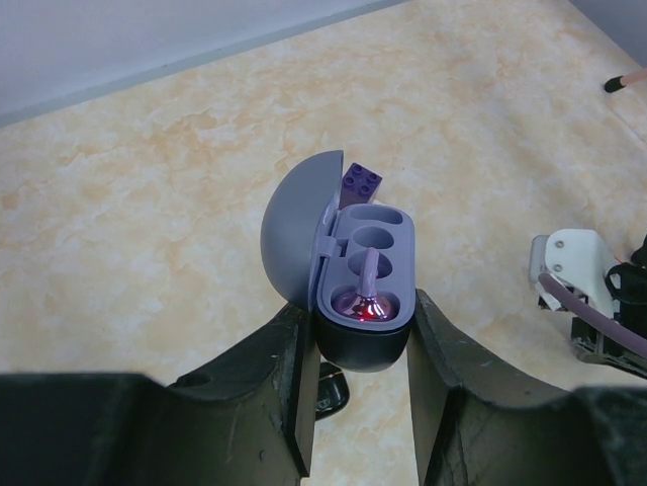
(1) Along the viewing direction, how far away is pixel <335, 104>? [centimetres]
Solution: 54 centimetres
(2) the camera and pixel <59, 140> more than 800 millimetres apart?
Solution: no
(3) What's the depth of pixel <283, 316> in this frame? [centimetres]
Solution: 11 centimetres
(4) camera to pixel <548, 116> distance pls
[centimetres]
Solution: 57 centimetres
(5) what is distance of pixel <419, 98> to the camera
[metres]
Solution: 0.56 metres
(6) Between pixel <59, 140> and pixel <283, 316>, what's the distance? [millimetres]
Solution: 471 millimetres
